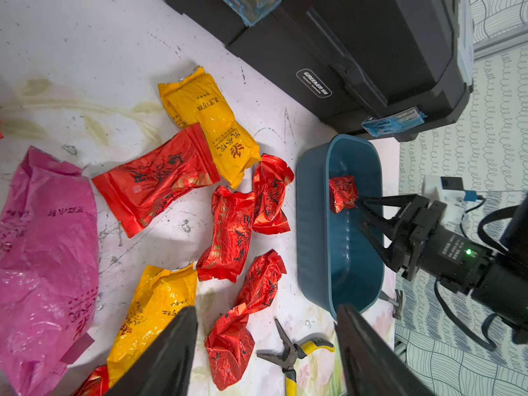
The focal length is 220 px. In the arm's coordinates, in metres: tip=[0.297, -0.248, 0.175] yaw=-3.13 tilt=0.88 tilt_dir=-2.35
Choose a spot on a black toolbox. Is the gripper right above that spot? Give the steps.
Black toolbox: pixel (360, 59)
Going straight down, the gripper lands at: (159, 263)
Offset right in the image ≈ 0.154 m
Offset up in the image ≈ 0.196 m
Image right, in the arm's axes = (cos(yaw), sin(yaw)) = (cos(-3.13), sin(-3.13)) = (-1.000, -0.012)
Image up, in the arm's axes = (-sin(yaw), cos(yaw)) = (0.012, -1.000)
Move = offset right × image right + offset up × image up = 0.154 × (-1.000, -0.012) + 0.196 × (0.012, -1.000) = (-0.152, -0.198) m
New position = tip + move = (0.297, -0.248) + (-0.152, -0.198) = (0.145, -0.446) m
Distance to move = √((-0.152)² + (-0.198)²) = 0.250 m
Lined up (within 0.02 m)? 0.250 ≥ 0.02, so no
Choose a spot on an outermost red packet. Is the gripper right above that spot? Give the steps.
Outermost red packet: pixel (144, 184)
Going straight down, the gripper lands at: (159, 263)
Offset right in the image ≈ -0.021 m
Offset up in the image ≈ 0.067 m
Image right, in the arm's axes = (cos(yaw), sin(yaw)) = (cos(-3.13), sin(-3.13)) = (-1.000, -0.012)
Image up, in the arm's axes = (-sin(yaw), cos(yaw)) = (0.012, -1.000)
Move = offset right × image right + offset up × image up = -0.021 × (-1.000, -0.012) + 0.067 × (0.012, -1.000) = (0.022, -0.067) m
New position = tip + move = (0.297, -0.248) + (0.022, -0.067) = (0.319, -0.315) m
Distance to move = √(0.022² + (-0.067)²) = 0.071 m
Lined up (within 0.02 m)? 0.071 ≥ 0.02, so no
